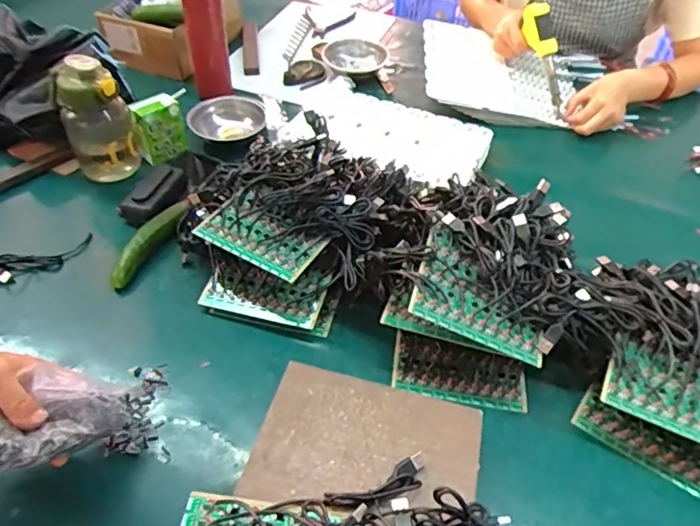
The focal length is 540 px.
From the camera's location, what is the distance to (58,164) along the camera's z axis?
2.651 ft

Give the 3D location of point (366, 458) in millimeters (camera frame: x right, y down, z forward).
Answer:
(15, 176, 491)

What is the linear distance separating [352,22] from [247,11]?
235 mm

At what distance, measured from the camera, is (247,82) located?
105.6 cm

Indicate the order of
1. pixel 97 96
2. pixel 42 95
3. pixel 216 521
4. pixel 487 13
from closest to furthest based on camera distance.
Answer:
pixel 216 521 < pixel 97 96 < pixel 42 95 < pixel 487 13

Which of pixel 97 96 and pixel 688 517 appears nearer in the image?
pixel 688 517

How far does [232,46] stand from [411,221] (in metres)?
0.70

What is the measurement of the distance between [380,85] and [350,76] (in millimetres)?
60

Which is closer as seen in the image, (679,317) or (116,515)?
(116,515)

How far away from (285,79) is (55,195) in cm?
47.1

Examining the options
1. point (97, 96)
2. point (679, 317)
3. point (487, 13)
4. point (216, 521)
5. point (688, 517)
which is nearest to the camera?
point (216, 521)

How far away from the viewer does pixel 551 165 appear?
3.067ft

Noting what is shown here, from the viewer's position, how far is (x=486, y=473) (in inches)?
20.17

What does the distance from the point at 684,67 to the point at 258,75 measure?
81.1cm

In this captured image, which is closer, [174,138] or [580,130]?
[174,138]

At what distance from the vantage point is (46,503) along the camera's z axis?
475 millimetres

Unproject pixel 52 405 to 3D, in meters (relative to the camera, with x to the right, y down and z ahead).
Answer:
(-0.245, 0.118, 0.448)

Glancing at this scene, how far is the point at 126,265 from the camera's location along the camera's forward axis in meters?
0.66

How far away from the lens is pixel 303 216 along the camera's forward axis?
2.075 ft

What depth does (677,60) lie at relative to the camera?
1.03m

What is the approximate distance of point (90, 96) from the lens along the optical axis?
71.0 centimetres

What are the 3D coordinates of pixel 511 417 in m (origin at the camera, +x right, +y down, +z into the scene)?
(0.168, 0.161, 0.567)

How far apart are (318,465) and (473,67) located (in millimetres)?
817
